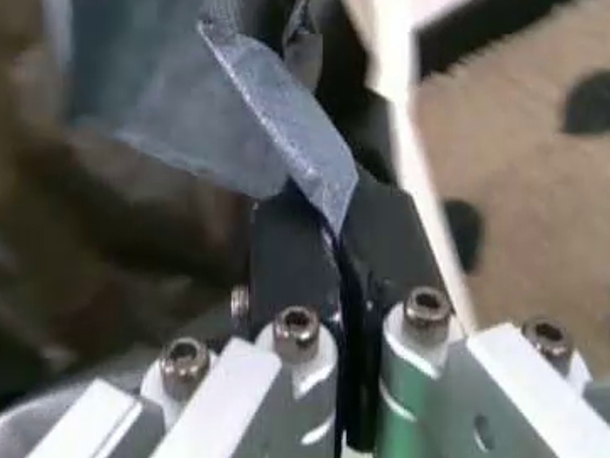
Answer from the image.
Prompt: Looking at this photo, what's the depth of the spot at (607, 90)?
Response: Its depth is about 49.1 centimetres.

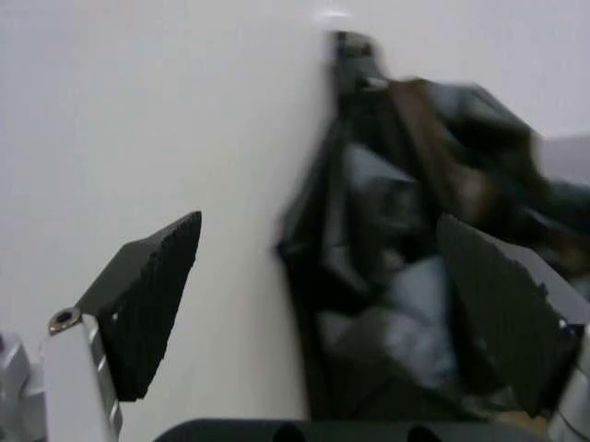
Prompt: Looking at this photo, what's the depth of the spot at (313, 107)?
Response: Its depth is about 39.8 centimetres.

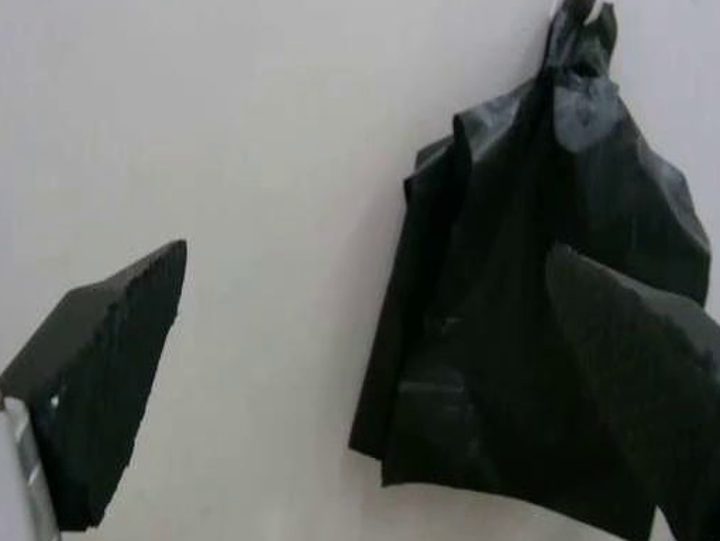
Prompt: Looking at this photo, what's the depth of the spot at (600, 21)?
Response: Its depth is about 47.1 centimetres.

